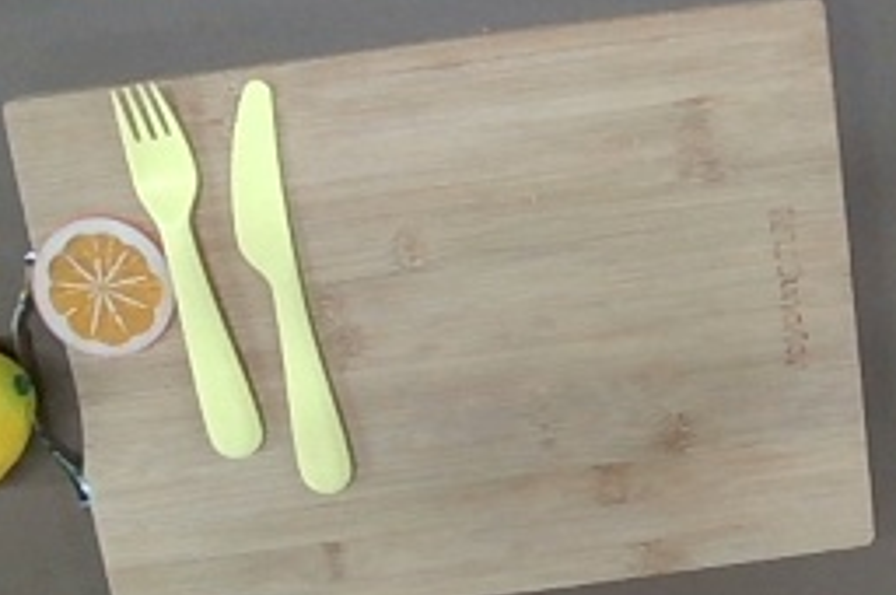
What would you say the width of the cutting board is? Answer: 323 millimetres
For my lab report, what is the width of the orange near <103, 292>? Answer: 55 millimetres
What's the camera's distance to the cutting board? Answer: 554 millimetres
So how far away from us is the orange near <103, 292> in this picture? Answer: 548 millimetres
